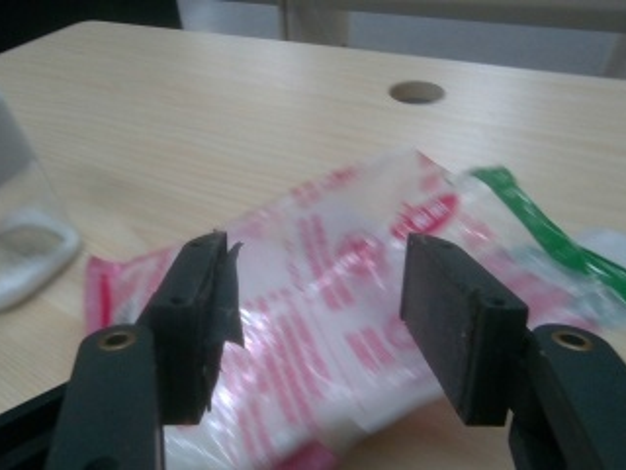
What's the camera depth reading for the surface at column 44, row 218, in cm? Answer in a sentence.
In camera coordinates, the surface at column 44, row 218 has a depth of 22.6 cm.
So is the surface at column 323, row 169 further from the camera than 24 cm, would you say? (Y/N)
Y
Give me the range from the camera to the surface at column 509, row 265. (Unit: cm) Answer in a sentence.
From the viewpoint of this photo, the surface at column 509, row 265 is 16.1 cm away.
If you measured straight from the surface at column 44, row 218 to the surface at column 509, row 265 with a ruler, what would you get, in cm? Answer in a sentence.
The direct distance between the surface at column 44, row 218 and the surface at column 509, row 265 works out to 23.3 cm.
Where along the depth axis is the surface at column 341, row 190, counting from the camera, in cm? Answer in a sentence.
In this image, the depth of the surface at column 341, row 190 is roughly 18.3 cm.
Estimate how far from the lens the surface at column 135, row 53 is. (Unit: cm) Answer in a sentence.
The surface at column 135, row 53 sits 50.8 cm from the camera.
